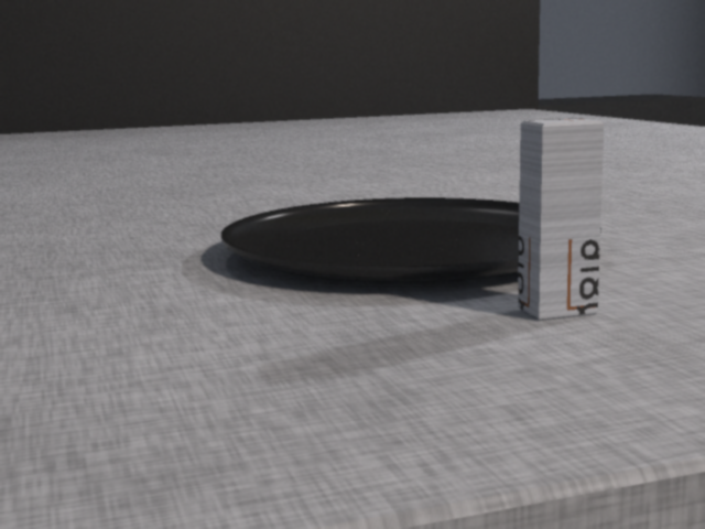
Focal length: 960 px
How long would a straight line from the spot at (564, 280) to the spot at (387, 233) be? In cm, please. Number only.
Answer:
14
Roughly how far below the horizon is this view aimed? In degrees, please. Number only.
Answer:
13
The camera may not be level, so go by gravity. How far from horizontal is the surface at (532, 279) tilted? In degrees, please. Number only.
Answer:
90
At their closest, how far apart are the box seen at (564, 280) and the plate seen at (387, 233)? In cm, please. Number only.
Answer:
2
